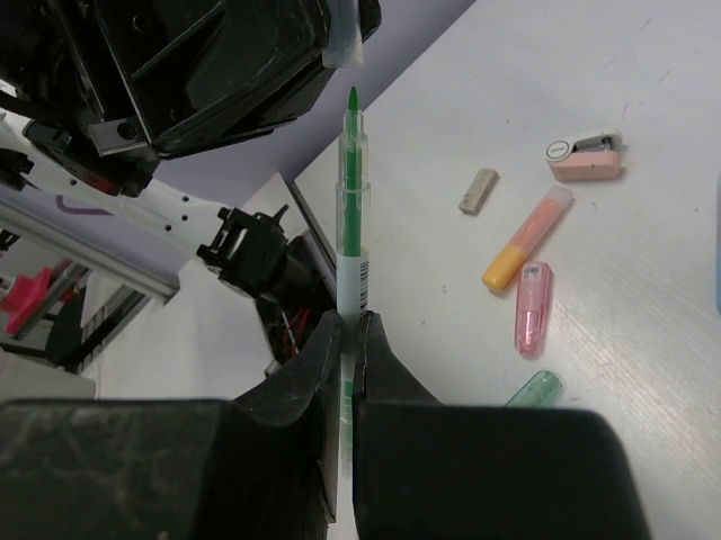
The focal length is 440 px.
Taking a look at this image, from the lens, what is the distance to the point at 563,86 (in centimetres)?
49.2

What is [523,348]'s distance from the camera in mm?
367

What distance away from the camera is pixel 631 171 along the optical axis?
393 mm

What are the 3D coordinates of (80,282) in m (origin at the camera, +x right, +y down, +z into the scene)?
(-0.816, 0.046, 1.233)

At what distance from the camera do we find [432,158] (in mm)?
565

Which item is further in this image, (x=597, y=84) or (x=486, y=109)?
(x=486, y=109)

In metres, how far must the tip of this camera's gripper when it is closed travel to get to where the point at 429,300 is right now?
0.32

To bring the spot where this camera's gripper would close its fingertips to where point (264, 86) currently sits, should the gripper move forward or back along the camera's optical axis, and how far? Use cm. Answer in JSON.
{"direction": "back", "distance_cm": 3.4}

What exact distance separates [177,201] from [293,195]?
288 millimetres

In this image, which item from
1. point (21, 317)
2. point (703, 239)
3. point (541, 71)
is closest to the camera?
point (703, 239)

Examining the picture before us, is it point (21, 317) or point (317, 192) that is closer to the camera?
point (317, 192)

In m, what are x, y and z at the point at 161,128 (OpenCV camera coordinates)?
(-0.068, -0.045, 0.144)

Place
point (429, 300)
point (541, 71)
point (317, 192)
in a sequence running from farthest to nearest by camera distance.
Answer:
point (317, 192)
point (541, 71)
point (429, 300)

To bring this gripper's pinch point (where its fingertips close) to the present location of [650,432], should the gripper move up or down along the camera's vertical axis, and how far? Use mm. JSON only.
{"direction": "down", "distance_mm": 93}

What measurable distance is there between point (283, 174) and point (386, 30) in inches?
11.63

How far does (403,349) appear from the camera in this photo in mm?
450

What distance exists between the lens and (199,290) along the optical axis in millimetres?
758

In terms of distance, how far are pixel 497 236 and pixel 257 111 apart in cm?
34.5

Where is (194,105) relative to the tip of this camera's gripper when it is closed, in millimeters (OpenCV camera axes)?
(-52, -72, -4)

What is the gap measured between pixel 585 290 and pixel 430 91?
397 millimetres

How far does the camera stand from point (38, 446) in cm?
3.2

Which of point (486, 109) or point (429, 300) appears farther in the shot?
point (486, 109)

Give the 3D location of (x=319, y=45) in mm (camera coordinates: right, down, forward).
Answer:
(-11, -50, 99)

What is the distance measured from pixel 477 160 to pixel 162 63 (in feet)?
1.41

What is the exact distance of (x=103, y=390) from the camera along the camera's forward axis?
79.8 centimetres

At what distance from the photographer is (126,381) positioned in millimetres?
760

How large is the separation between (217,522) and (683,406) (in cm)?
34.7
